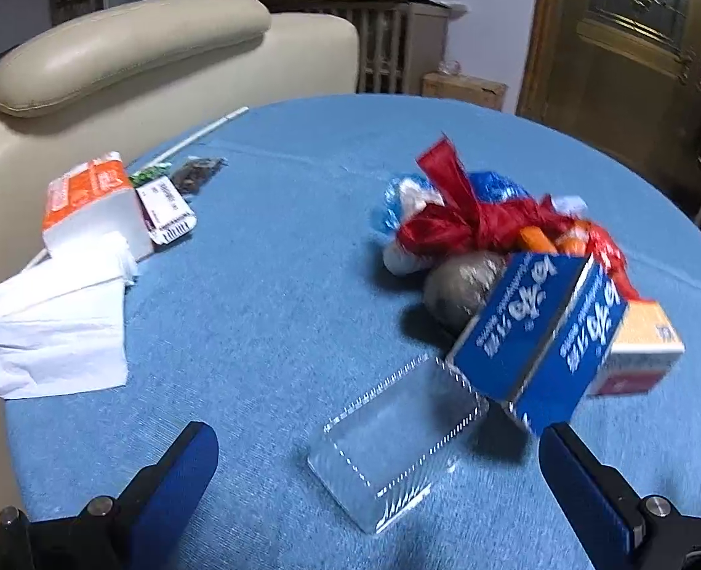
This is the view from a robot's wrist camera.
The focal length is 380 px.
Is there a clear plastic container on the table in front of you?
Yes, a clear plastic container is on the table.
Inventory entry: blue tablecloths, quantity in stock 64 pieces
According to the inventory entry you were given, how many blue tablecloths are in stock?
64 pieces
I need the actual distance from the cream sofa at <131, 55> to the blue toothpaste carton at <537, 332>, not the on-screen one. Give it in inches. Number only.
23.5
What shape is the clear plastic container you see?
Rectangular, like a shallow box
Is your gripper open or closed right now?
Your question is about my gripper, and it is open.
Estimate how far from the lens the orange tissue pack at <91, 203> is. Give it in inches. Number only.
10.0
